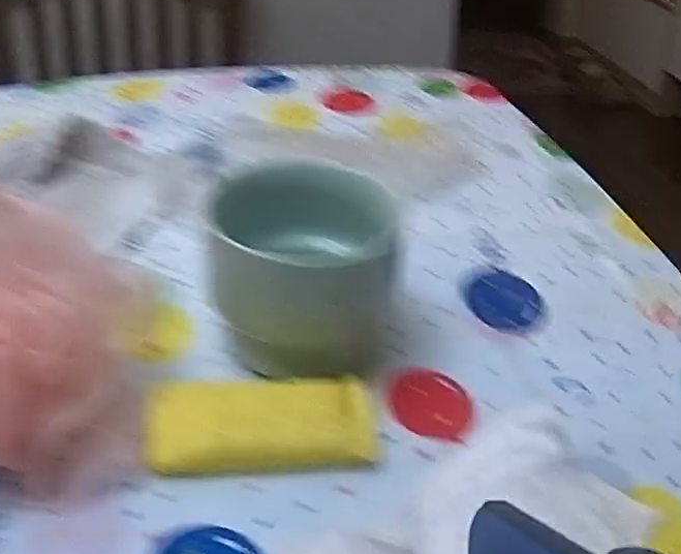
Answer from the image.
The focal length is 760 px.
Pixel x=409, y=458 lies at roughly 314 mm from the camera.
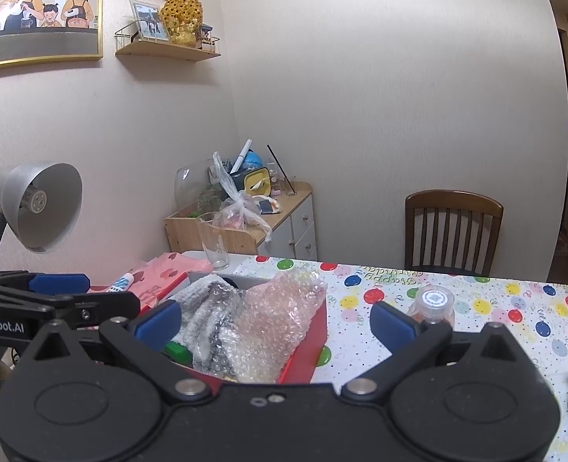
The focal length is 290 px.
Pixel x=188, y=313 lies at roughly 416 mm from the camera.
